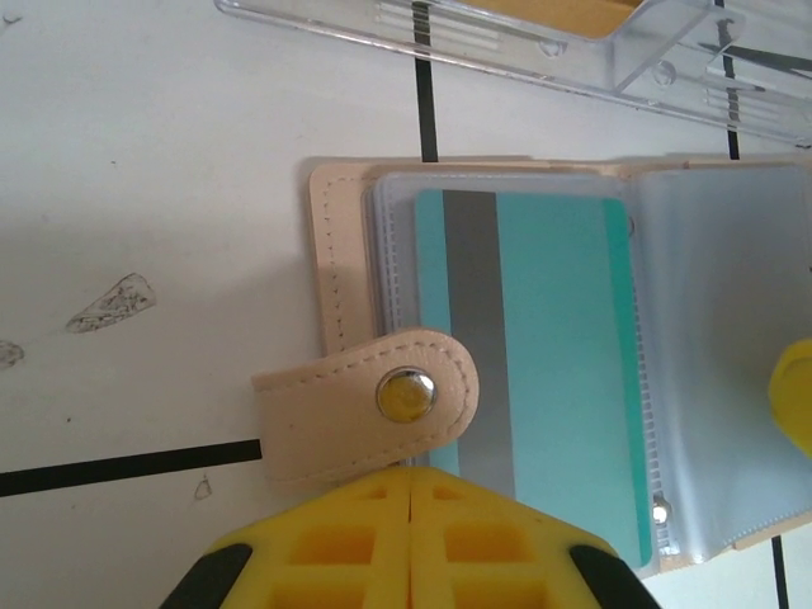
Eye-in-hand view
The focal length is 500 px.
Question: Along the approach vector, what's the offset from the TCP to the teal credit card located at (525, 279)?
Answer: Approximately 3.2cm.

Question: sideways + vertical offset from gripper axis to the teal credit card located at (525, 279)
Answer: Right 2.5cm, up 2.9cm.

